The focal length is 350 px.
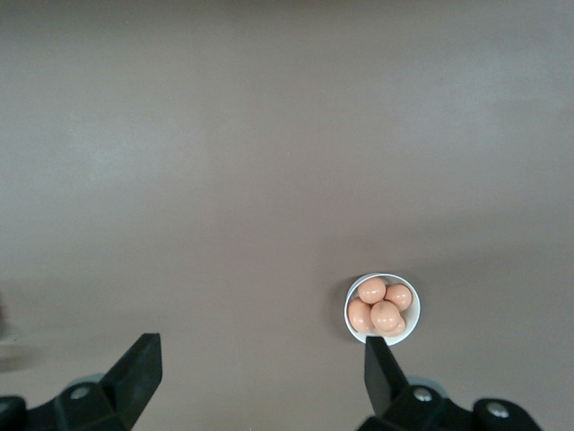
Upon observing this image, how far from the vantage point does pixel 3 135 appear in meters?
0.533

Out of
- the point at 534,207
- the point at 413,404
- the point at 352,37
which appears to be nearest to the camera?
the point at 413,404

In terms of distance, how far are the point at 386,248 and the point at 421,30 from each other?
0.339m

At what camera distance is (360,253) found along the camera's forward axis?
1.858 feet

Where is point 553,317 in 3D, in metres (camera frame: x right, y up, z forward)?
(0.451, -0.171, 0.585)

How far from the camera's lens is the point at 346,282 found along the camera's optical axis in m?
0.572

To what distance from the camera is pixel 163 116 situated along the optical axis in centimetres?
53.4

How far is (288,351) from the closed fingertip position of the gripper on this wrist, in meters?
0.454

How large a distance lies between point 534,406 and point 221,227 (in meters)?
0.623

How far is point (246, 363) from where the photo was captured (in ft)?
1.926

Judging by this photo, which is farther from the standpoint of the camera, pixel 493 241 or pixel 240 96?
pixel 493 241

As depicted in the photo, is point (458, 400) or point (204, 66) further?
point (458, 400)

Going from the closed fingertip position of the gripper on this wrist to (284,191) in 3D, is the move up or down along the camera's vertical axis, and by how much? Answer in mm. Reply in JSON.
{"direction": "up", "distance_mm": 100}

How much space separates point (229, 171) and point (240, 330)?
26.5cm

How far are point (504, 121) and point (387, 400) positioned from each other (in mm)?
568

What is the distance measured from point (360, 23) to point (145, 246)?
0.482 metres

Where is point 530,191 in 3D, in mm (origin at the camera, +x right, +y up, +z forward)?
(392, 41, 558)

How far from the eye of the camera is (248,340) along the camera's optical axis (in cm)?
58.2

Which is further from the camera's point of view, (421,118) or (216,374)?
(216,374)

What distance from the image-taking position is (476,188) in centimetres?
55.6

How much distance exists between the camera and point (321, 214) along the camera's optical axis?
55.7cm

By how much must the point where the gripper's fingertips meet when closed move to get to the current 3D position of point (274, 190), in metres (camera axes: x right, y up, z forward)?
(-0.012, 0.101, 0.388)

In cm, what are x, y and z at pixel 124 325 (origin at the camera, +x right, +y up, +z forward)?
(-27.5, -18.1, 57.6)

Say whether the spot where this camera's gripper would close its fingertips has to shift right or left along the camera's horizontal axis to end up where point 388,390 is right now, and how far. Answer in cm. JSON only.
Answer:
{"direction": "right", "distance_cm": 4.4}

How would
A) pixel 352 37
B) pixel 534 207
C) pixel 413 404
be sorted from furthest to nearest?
pixel 534 207
pixel 352 37
pixel 413 404

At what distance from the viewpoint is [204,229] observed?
1.828ft

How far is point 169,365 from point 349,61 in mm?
575
